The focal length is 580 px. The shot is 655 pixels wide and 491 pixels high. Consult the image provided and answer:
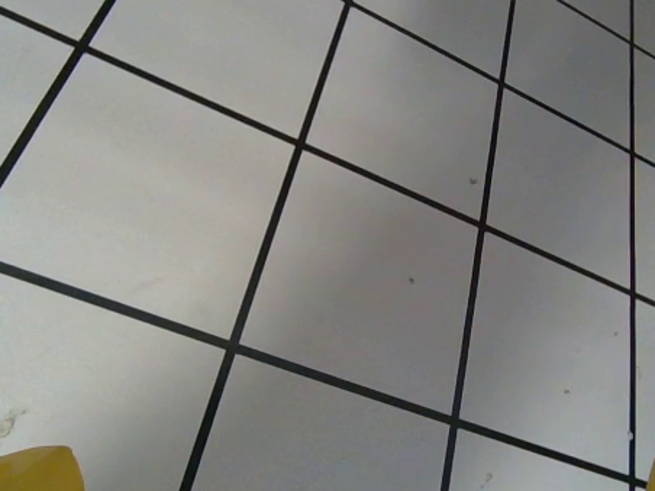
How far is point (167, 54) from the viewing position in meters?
0.26

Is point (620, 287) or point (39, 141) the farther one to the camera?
point (620, 287)

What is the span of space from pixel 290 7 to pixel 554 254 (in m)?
0.19

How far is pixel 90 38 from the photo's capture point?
25.0 centimetres

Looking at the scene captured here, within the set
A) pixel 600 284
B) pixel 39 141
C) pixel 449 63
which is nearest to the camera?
pixel 39 141

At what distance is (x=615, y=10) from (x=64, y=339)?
0.42 metres

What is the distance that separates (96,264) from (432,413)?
146 millimetres

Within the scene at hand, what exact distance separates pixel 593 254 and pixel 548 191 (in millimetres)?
42

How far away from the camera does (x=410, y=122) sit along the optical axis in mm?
296

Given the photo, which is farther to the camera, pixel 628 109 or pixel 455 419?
pixel 628 109

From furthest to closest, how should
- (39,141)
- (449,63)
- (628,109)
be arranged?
(628,109) > (449,63) > (39,141)

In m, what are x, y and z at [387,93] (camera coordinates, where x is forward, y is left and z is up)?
(0.298, -0.031, 0.078)

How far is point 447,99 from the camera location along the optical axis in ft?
1.02

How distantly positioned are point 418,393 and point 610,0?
13.39 inches

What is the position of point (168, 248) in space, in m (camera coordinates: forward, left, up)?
(0.225, 0.061, -0.001)

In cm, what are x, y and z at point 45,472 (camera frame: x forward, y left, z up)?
(8.5, 4.2, -3.4)

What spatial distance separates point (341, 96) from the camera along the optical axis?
0.29m

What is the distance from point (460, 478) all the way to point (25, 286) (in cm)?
18.1

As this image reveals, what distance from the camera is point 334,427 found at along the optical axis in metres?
0.22

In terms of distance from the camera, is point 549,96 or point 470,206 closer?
point 470,206

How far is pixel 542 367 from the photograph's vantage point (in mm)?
266

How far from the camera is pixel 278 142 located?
0.26 m

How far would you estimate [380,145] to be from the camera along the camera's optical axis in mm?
283
